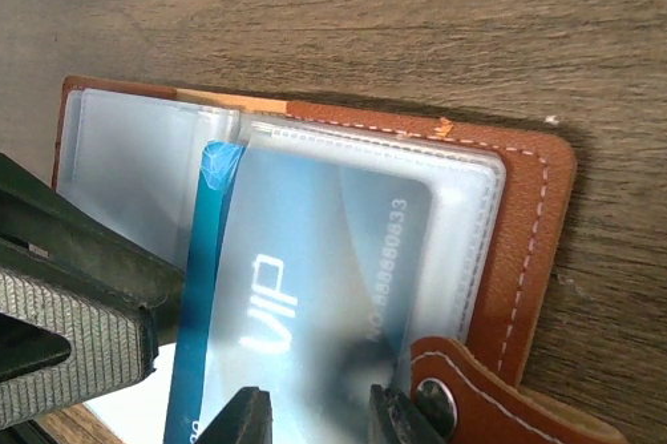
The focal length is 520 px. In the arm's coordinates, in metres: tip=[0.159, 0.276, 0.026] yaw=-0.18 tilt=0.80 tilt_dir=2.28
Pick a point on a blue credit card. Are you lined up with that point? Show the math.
Blue credit card: pixel (307, 246)
Going straight down, the gripper lands at: (340, 411)
Error right in the picture ≈ -0.005 m
Error up in the picture ≈ 0.032 m
Picture right, in the arm's axes = (cos(yaw), sin(yaw)) = (cos(-0.18), sin(-0.18)) = (0.984, -0.179)
Picture up, in the arm's axes = (-sin(yaw), cos(yaw)) = (0.179, 0.984)
Move = error right × picture right + error up × picture up = -0.005 × (0.984, -0.179) + 0.032 × (0.179, 0.984) = (0.001, 0.032) m
Target = tip + move = (0.159, 0.276) + (0.001, 0.032) = (0.160, 0.308) m
Distance to move = √(0.001² + 0.032²) = 0.032 m
Lined up (within 0.02 m)? 0.032 ≥ 0.02, so no
